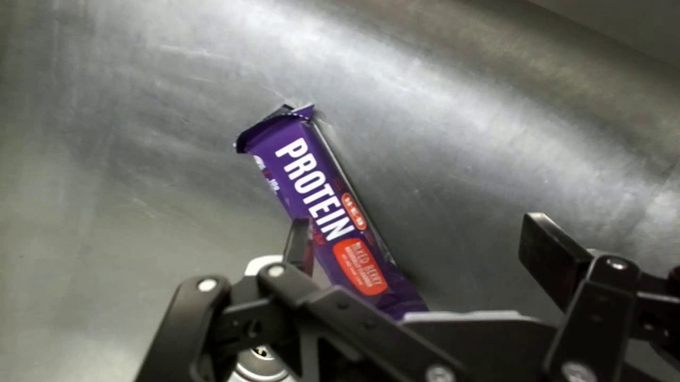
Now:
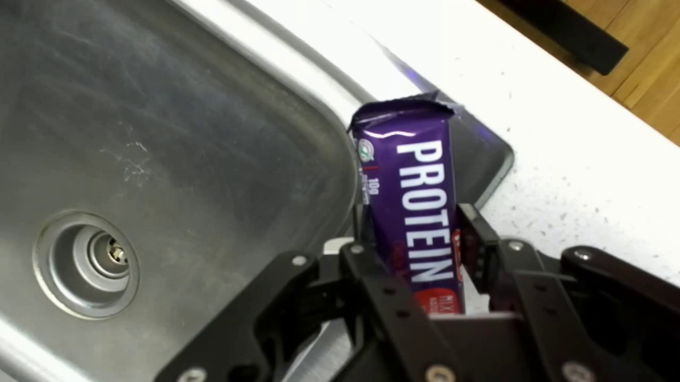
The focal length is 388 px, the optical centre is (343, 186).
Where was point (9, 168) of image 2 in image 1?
[111, 267]
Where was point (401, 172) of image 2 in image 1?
moved
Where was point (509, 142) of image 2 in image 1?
out of view
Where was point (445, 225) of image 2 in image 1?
moved
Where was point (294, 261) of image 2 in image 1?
on the gripper
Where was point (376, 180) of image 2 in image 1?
moved
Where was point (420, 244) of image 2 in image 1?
moved
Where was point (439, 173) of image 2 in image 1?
moved
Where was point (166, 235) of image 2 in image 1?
hidden
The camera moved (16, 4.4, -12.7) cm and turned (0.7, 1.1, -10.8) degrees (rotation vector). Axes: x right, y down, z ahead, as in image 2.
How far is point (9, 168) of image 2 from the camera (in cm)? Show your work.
In image 1: (111, 267)
Lens distortion: small
Corrected for the turn = (111, 267) rotated by (-0.7, -1.1, 10.8) degrees = (89, 227)
Disparity in x = 89 - 9 = 80 px
Pixels from centre = 89 - 343 = -254 px
Depth = (focal length · move right - pixels from centre · move ahead) / disparity = (388 · 16 - (-254) · (-12.7)) / 80 = (6208 - 3225.8) / 80 = 2982.2 / 80 = 37.3 cm
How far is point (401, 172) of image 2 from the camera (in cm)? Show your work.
In image 1: it moved, so can't triangulate
Depth ≈ 14.6 cm
